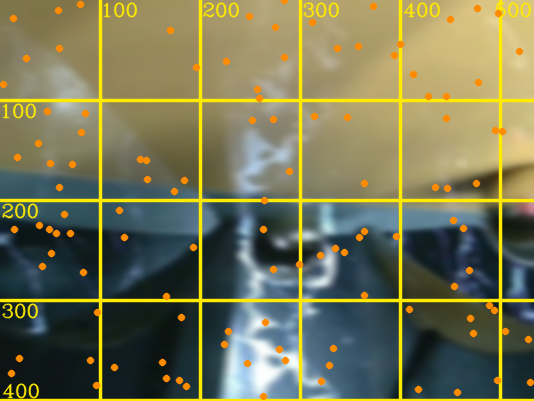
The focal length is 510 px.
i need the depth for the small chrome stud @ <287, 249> 13.9 cm or so.
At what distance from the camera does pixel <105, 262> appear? Somewhere near 17.9 cm.
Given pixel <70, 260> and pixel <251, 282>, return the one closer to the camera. It's pixel <70, 260>.
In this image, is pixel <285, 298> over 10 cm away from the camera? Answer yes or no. yes
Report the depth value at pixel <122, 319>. 7.9 cm from the camera.
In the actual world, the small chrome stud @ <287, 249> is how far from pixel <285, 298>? approx 8.8 cm
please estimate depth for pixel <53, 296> Its depth is about 16.8 cm.
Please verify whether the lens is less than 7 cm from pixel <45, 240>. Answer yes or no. no
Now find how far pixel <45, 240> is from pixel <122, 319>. ~10.3 cm
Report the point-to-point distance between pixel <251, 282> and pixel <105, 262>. They're about 6.2 cm apart.
